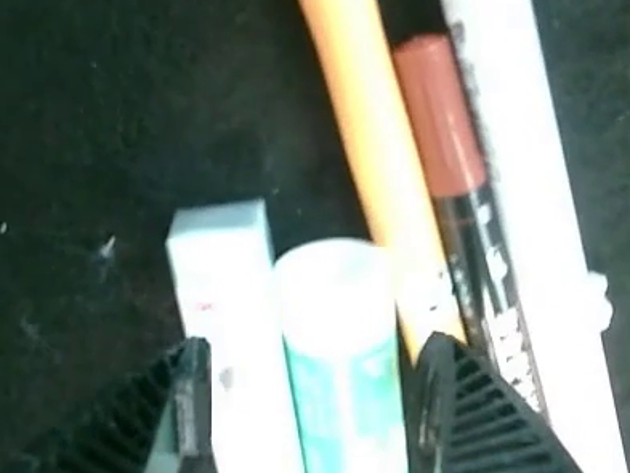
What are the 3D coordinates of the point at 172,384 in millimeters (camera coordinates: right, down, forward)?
(-24, 25, 119)

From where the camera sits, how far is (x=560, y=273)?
142mm

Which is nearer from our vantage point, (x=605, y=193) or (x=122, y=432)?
(x=122, y=432)

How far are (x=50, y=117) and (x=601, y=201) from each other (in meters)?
0.11

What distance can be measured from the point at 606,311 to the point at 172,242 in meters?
0.09

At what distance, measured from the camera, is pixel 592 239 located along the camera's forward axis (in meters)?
0.16

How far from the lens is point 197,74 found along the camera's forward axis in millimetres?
136

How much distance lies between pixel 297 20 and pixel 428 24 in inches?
0.96

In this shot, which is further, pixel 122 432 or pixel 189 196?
pixel 189 196

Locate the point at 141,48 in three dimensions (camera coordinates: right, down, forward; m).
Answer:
(-0.032, -0.035, 0.134)

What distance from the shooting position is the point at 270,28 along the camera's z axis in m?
0.14

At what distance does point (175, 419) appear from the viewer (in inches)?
4.59

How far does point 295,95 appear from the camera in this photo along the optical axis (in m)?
0.14

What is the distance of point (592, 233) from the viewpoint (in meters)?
0.15

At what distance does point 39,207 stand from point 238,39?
0.05 m

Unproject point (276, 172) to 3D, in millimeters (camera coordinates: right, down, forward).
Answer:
(-8, -13, 144)

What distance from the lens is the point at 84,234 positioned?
0.476 feet

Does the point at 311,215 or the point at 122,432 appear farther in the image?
the point at 311,215

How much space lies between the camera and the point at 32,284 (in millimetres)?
148

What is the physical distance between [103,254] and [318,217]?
0.148ft

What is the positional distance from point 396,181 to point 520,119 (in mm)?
24
